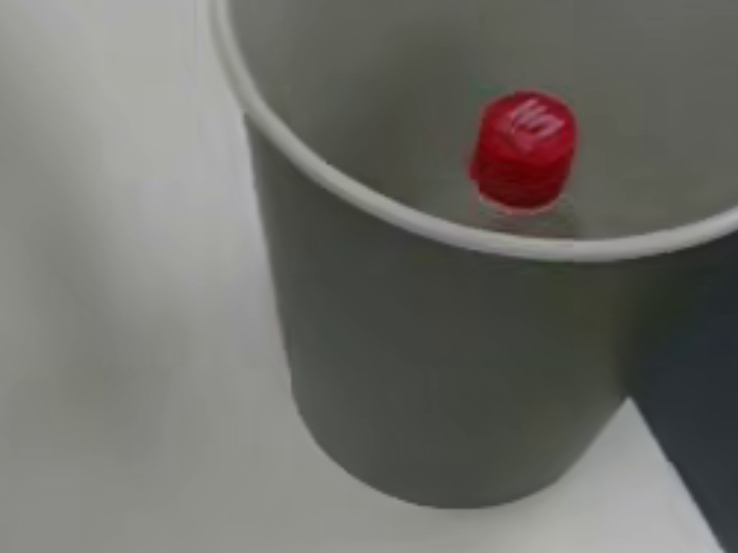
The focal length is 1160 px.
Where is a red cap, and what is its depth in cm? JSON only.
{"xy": [521, 148], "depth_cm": 34.2}
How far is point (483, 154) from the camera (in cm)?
35.1
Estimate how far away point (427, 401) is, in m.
0.434
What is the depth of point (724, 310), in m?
1.449
